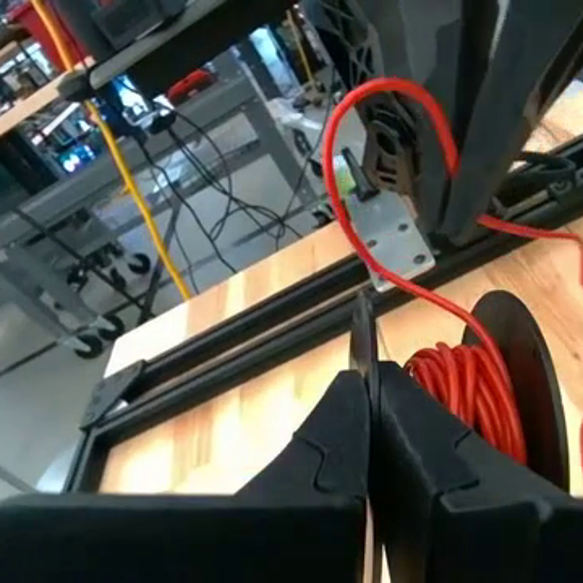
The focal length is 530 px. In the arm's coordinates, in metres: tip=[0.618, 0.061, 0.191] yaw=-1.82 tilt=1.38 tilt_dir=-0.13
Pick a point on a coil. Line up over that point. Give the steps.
Coil: at (475, 397)
Where the gripper would land: below the image
Gap right in the image ≈ 0.018 m
Gap up in the image ≈ -0.002 m
Image right, in the arm's axes = (cos(yaw), sin(yaw)) = (cos(-1.82), sin(-1.82)) = (-0.247, -0.969)
Image up, in the arm's axes = (-sin(yaw), cos(yaw)) = (0.969, -0.247)
Move = gap right × image right + gap up × image up = 0.018 × (-0.247, -0.969) + (-0.002) × (0.969, -0.247) = (-0.006, -0.017) m
Target = tip + move = (0.618, 0.061) + (-0.006, -0.017) = (0.612, 0.044) m
Length of the move = √((-0.006)² + (-0.017)²) = 0.018 m
Lined up to begin with (within 0.02 m)? 0.018 < 0.02, so yes
